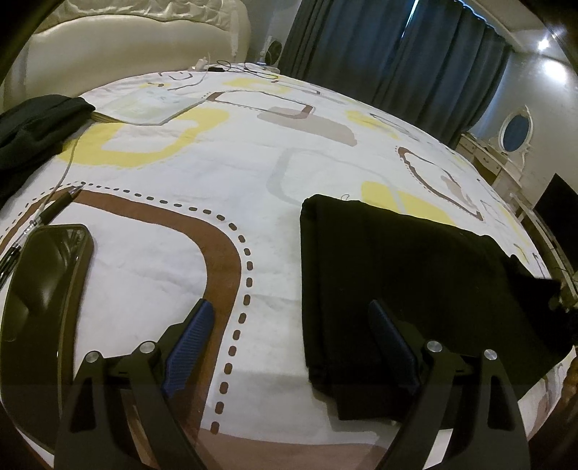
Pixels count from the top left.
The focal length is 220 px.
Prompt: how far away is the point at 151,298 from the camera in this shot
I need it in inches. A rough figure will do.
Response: The depth is 4 in.

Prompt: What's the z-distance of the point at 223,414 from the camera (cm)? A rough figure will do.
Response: It's 7 cm away.

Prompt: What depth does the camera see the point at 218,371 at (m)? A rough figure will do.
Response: About 0.09 m from the camera.

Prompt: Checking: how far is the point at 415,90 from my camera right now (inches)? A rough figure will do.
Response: It's about 81 in away.

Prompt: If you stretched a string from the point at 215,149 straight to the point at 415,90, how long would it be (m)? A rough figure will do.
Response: About 3.13 m apart.

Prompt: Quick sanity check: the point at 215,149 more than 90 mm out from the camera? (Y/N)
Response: Y

